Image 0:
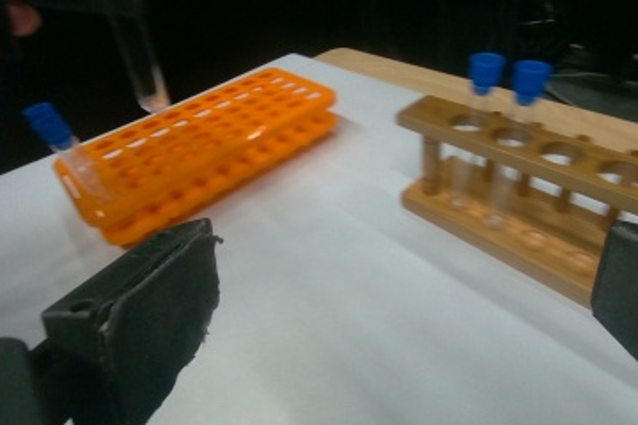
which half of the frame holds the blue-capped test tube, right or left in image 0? Left.
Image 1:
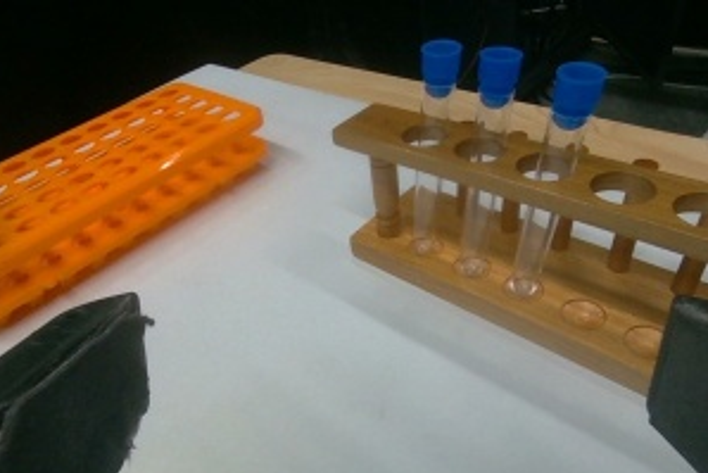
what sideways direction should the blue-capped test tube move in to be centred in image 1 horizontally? Left.
